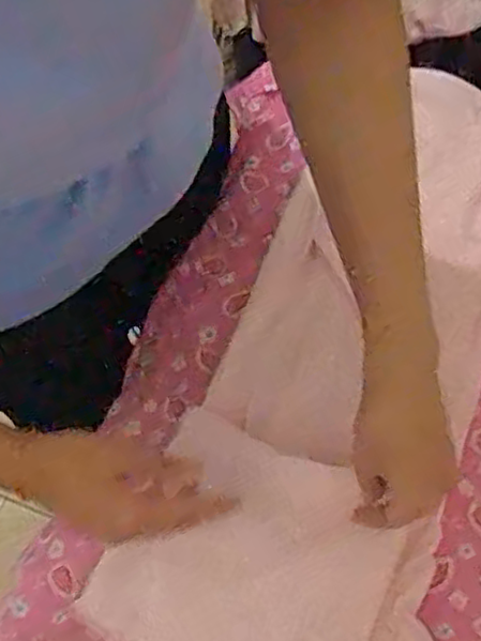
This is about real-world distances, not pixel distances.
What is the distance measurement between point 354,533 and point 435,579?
7.5 cm

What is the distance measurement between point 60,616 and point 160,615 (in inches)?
4.04

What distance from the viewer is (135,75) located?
1.461 feet

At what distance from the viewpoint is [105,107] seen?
1.513 ft

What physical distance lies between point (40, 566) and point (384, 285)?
36.5 centimetres

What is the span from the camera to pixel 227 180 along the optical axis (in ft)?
2.390

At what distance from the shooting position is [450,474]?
40.4cm

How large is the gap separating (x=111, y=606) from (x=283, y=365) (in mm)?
227

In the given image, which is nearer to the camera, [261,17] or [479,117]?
[261,17]

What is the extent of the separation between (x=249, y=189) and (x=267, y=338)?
188mm

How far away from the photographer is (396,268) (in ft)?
1.278

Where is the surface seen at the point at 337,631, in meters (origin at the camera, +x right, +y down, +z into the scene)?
(0.066, 0.210, 0.455)

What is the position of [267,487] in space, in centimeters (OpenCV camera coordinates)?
(2.0, 12.2, 50.2)

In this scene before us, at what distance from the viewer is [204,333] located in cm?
63.0

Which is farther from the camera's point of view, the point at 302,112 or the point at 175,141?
the point at 175,141

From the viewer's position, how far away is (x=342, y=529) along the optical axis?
1.552 ft

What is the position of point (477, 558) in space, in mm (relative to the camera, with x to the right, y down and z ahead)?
(176, 176, 501)

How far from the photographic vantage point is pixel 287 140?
70.8cm

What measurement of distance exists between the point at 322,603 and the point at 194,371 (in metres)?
0.227

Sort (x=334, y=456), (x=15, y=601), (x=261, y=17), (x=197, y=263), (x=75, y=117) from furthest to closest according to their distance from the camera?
1. (x=197, y=263)
2. (x=15, y=601)
3. (x=334, y=456)
4. (x=75, y=117)
5. (x=261, y=17)

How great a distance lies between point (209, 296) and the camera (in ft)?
2.119

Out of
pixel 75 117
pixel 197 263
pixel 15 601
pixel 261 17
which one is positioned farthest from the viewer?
pixel 197 263

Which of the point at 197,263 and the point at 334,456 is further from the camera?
the point at 197,263
